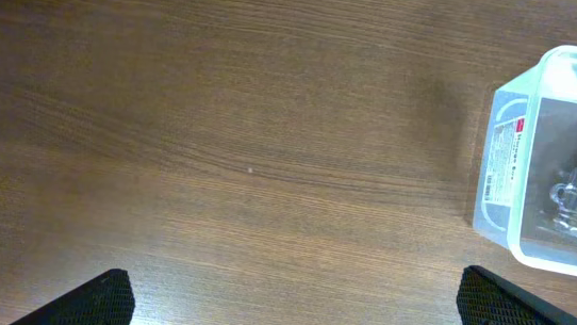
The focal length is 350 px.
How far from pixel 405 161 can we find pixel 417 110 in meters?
0.06

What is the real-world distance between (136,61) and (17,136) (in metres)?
0.17

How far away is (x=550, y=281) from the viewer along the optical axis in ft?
1.19

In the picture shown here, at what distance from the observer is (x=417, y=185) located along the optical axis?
379mm

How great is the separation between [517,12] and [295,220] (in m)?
0.34

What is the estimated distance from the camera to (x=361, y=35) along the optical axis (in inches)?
15.45

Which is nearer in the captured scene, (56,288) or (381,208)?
(381,208)

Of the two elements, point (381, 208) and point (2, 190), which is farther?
point (2, 190)

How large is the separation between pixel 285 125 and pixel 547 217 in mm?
304

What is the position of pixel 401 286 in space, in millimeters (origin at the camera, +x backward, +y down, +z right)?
(-376, 136, 125)

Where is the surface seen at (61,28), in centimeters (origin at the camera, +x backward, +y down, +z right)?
(-42.4, -16.3, -27.5)

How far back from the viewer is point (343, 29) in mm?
395

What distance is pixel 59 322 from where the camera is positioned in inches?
2.67

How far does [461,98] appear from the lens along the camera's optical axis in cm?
38.0

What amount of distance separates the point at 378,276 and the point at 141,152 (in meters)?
0.31

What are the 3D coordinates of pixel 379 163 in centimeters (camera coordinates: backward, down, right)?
(-38.4, 0.1, 10.2)

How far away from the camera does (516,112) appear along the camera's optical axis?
0.30 m

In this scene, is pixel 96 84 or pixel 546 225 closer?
pixel 546 225

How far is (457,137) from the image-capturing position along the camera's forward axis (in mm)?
378

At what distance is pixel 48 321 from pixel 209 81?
364 millimetres

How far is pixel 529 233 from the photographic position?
36.5cm
